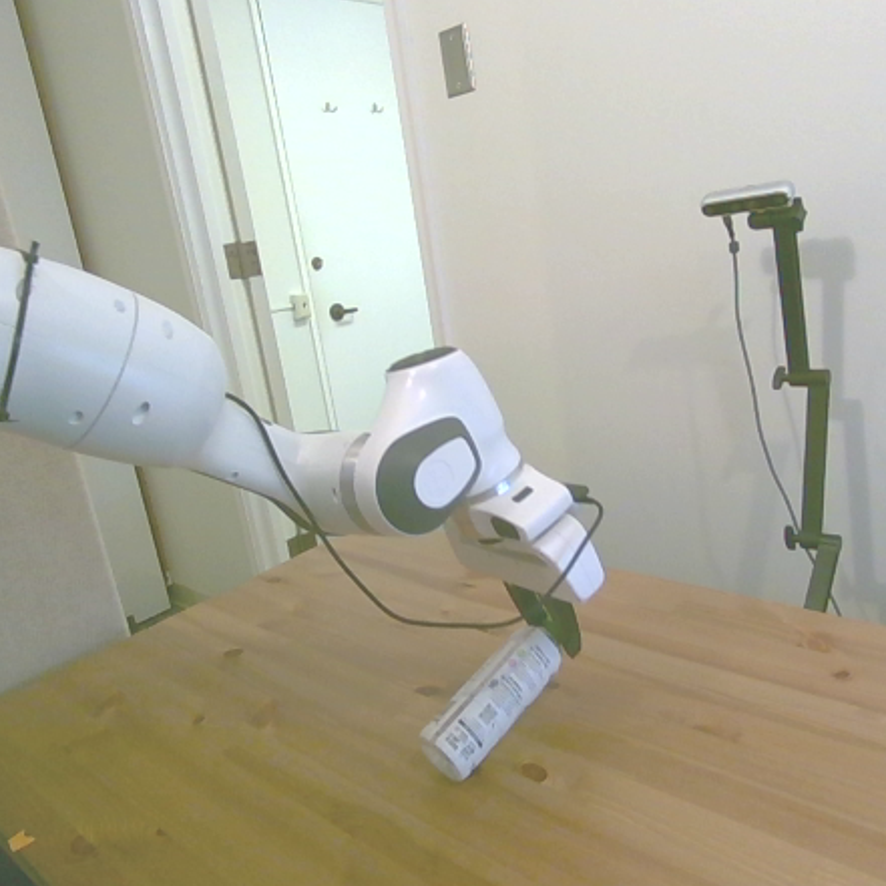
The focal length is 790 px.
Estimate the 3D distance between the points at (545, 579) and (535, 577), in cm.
1.6
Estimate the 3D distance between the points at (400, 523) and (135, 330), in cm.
25.0
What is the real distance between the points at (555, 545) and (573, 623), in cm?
14.5
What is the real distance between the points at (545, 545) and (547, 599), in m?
0.102
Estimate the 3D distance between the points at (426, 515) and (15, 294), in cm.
32.6
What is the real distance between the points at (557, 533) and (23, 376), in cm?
43.0
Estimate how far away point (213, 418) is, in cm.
53.3
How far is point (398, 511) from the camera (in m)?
0.632
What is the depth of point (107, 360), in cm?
46.3
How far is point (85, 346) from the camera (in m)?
0.455
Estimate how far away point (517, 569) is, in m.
0.769
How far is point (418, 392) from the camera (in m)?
0.672
